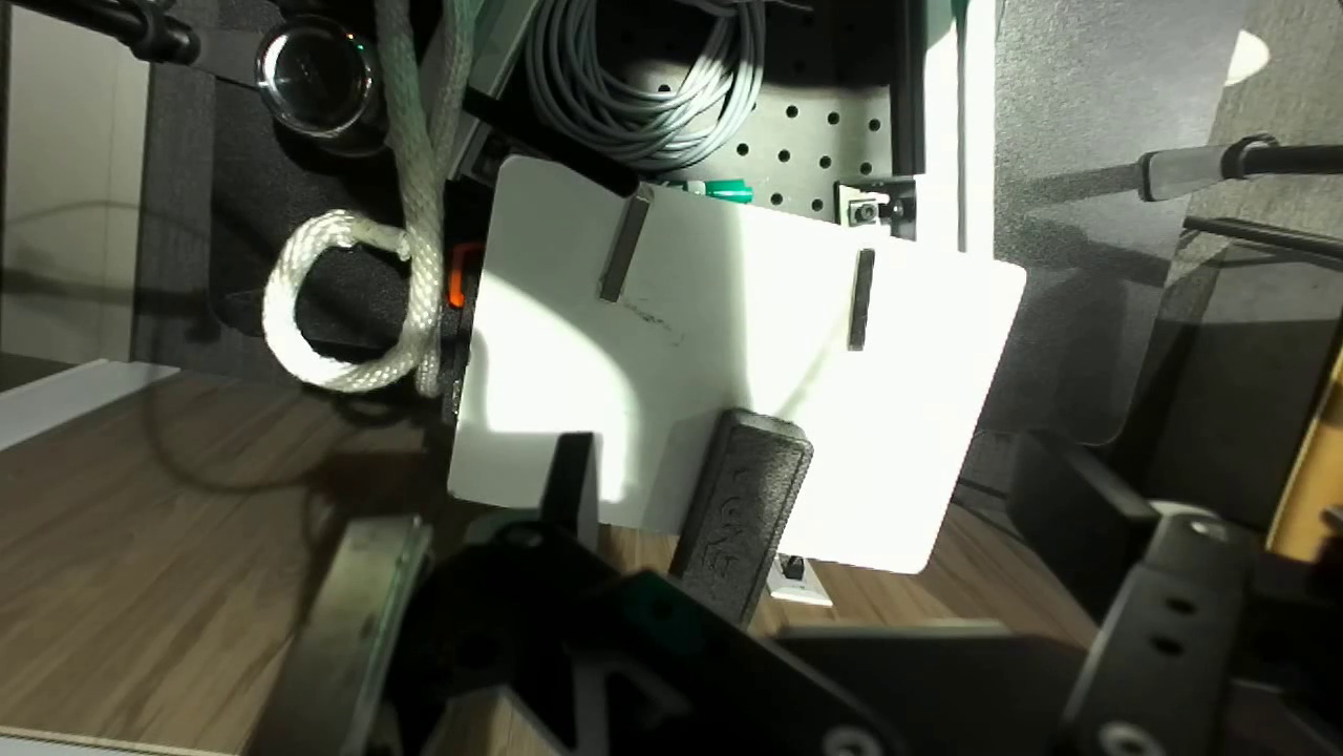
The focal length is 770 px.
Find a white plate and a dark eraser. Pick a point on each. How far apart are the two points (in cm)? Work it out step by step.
White plate: pixel (902, 442), depth: about 46.6 cm
Dark eraser: pixel (739, 515), depth: about 44.0 cm
Gap in the image plane: about 10.9 cm
Depth gap = 46.6 - 44.0 = 2.6 cm
Total distance = sqrt(gap in the image plane^2 + depth gap^2) = sqrt(10.9^2 + 2.6^2) = 11.2 cm
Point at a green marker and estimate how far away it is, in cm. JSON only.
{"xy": [726, 190], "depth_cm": 44.9}
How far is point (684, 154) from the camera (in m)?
0.440
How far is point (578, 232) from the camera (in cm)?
41.6
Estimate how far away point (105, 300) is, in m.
1.329
